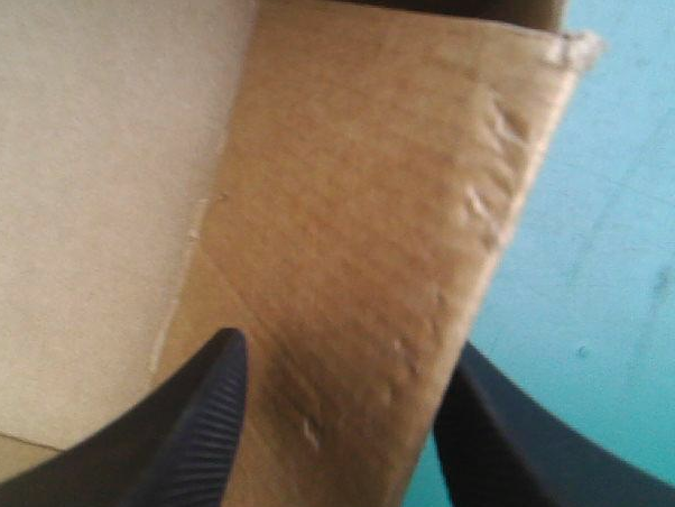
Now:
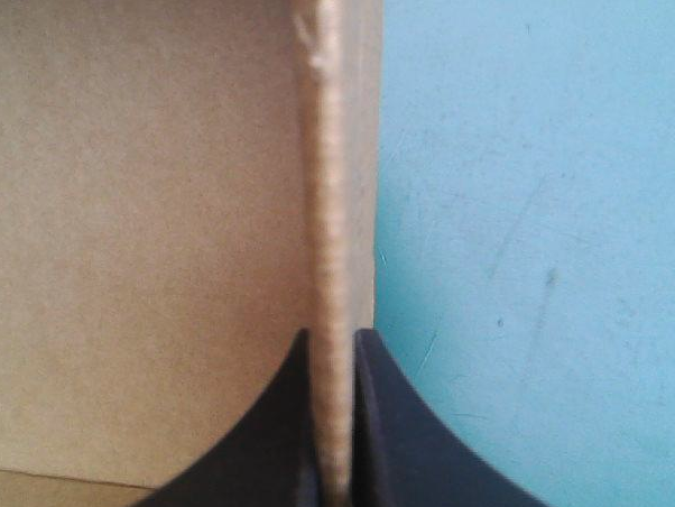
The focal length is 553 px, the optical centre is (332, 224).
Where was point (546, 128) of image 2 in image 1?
[674, 21]
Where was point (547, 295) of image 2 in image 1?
[653, 307]
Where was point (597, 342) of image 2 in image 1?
out of view
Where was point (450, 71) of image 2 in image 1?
out of view
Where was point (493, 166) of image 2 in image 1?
[578, 96]
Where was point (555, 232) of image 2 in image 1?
[674, 207]
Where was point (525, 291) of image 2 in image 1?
[618, 302]
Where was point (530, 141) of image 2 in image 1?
[645, 47]
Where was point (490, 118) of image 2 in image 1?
[576, 4]
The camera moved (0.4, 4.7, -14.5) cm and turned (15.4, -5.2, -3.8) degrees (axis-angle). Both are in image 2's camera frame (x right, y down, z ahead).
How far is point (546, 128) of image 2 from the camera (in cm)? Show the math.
Match in image 1: (674, 21)
Lens distortion: small
Corrected for the turn = (674, 21) rotated by (-15.4, 5.2, 3.8) degrees = (734, 195)
Parallax in x = 734 - 546 = 188 px
Pixels from centre = 734 - 332 = 402 px
Depth = (focal length * move right - pixels from centre * move ahead) / parallax = (553 * 0.4 - 402 * (-14.5)) / 188 = (221.2 - (-5829)) / 188 = 6050.2 / 188 = 32.2 cm
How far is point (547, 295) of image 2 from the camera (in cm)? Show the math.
Match in image 1: (653, 307)
Lens distortion: small
Corrected for the turn = (653, 307) rotated by (-15.4, 5.2, 3.8) degrees = (746, 508)
Parallax in y = 508 - 295 = 213 px
Pixels from centre = 508 - 224 = 284 px
Depth = (focal length * move down - pixels from centre * move ahead) / parallax = (553 * 4.7 - 284 * (-14.5)) / 213 = (2599.1 - (-4118)) / 213 = 6717.1 / 213 = 31.5 cm
